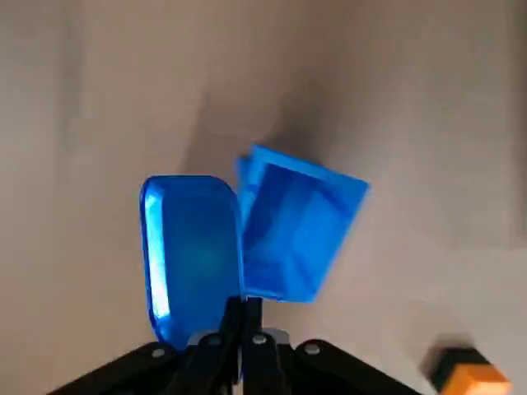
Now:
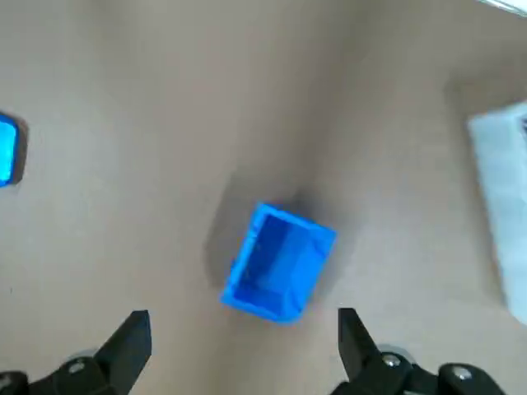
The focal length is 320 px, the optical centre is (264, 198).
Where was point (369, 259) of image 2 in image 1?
[396, 212]
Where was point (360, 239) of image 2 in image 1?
[387, 188]
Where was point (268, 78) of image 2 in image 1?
out of view
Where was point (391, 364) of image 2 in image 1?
on the gripper
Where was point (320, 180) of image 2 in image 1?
[340, 108]
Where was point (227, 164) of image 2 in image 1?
[201, 89]
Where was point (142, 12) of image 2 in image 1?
out of view
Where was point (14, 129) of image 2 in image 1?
out of view
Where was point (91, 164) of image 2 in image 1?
out of view
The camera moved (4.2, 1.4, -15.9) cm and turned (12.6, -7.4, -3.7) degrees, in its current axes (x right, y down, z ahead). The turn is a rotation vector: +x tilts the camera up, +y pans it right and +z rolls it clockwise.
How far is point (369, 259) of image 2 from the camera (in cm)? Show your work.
Same point in image 1: (396, 212)
Lens distortion: small
Corrected for the turn = (396, 212) rotated by (-12.6, 7.4, 3.7) degrees = (450, 299)
Parallax in x = 450 - 369 = 81 px
Pixels from centre = 450 - 264 = 186 px
Depth = (focal length × move right - pixels from centre × move ahead) / parallax = (320 × 4.2 - 186 × (-15.9)) / 81 = (1344 - (-2957.4)) / 81 = 4301.4 / 81 = 53.1 cm
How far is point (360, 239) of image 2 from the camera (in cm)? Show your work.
Same point in image 1: (387, 188)
Lens distortion: small
Corrected for the turn = (387, 188) rotated by (-12.6, 7.4, 3.7) degrees = (439, 271)
Parallax in x = 439 - 360 = 79 px
Pixels from centre = 439 - 264 = 175 px
Depth = (focal length × move right - pixels from centre × move ahead) / parallax = (320 × 4.2 - 175 × (-15.9)) / 79 = (1344 - (-2782.5)) / 79 = 4126.5 / 79 = 52.2 cm
